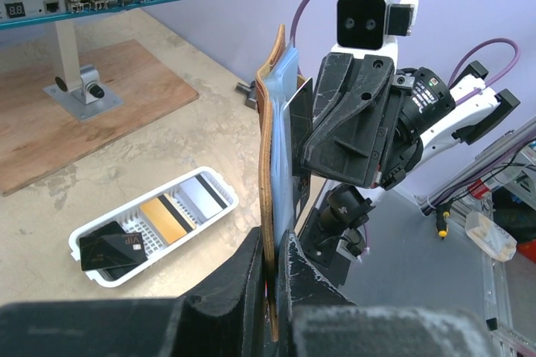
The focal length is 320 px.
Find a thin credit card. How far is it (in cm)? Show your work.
Position in the image: (112, 251)
Opposite edges: (111, 234), (114, 267)
Apparent span = sqrt((114 - 111)**2 + (267 - 234)**2) = 33 px
Real span ~ 5.1 cm
Distance = focal length * real span / apparent span = 320 * 5.1 / 33 = 49.5 cm
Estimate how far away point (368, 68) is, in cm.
24.0
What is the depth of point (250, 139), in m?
0.791
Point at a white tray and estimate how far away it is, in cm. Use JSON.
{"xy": [125, 215], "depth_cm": 52.5}
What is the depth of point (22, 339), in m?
0.030
